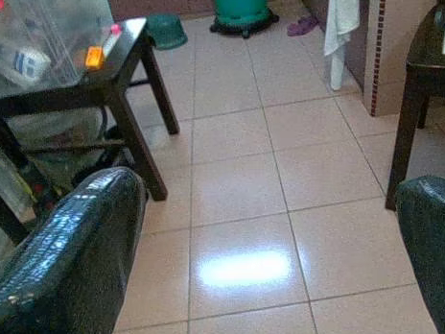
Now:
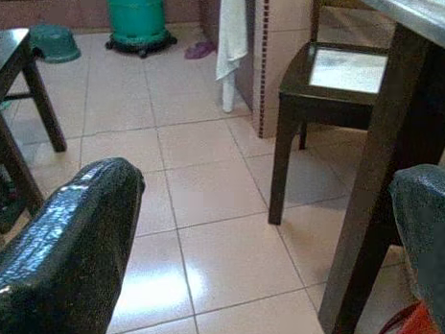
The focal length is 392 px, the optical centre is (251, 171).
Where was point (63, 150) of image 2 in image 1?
[176, 132]
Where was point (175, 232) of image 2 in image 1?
[285, 215]
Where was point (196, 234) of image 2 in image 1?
[307, 218]
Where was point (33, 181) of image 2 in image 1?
[153, 163]
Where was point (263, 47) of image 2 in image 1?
[379, 16]
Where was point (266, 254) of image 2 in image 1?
[384, 242]
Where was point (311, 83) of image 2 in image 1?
[443, 51]
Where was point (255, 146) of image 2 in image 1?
[367, 125]
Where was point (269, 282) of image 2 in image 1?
[388, 272]
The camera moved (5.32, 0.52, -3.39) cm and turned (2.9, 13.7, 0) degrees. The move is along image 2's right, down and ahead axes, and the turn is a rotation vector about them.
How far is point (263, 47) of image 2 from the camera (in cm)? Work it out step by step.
In image 1: (379, 16)
Lens distortion: small
With the camera's turn undone = (379, 16) rotated by (-2.9, -13.7, 0) degrees = (280, 45)
Shift in x = 280 - 263 = 17 px
Pixels from centre = 280 - 251 = 29 px
Depth = (focal length · move right - pixels from centre · move ahead) / shift = (392 · 5.32 - 29 · (-3.39)) / 17 = (2085.44 - (-98.31)) / 17 = 2183.75 / 17 = 128.5 cm
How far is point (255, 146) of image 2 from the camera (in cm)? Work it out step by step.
In image 1: (367, 125)
Lens distortion: small
With the camera's turn undone = (367, 125) rotated by (-2.9, -13.7, 0) degrees = (270, 147)
Shift in x = 270 - 255 = 15 px
Pixels from centre = 270 - 251 = 19 px
Depth = (focal length · move right - pixels from centre · move ahead) / shift = (392 · 5.32 - 19 · (-3.39)) / 15 = (2085.44 - (-64.41)) / 15 = 2149.85 / 15 = 143.3 cm
